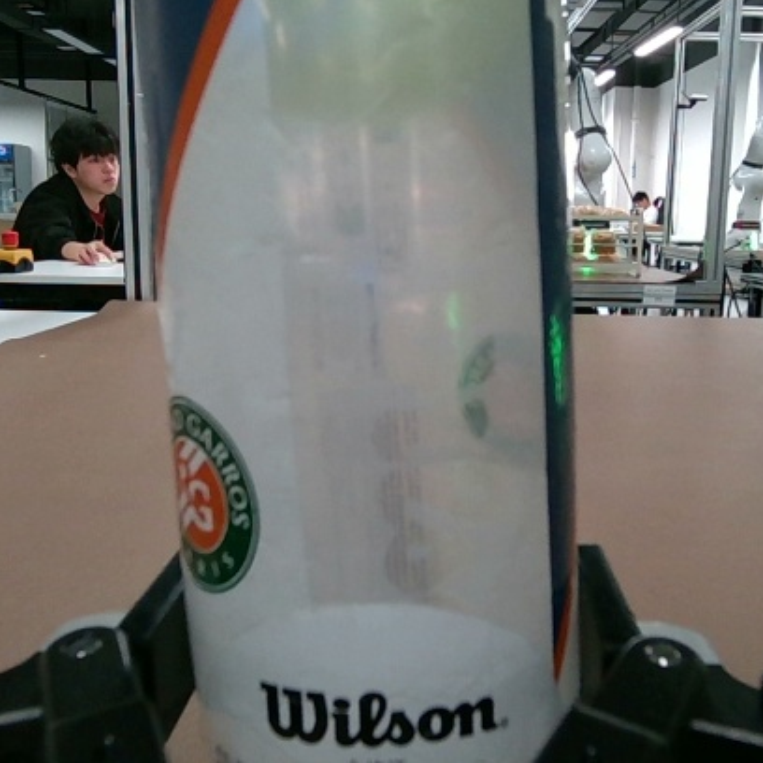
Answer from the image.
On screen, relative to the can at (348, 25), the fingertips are lower.
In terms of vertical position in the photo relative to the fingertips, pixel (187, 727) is further down.
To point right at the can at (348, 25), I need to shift 0 inches to the left and 4 inches up.
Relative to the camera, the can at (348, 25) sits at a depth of 3 inches.
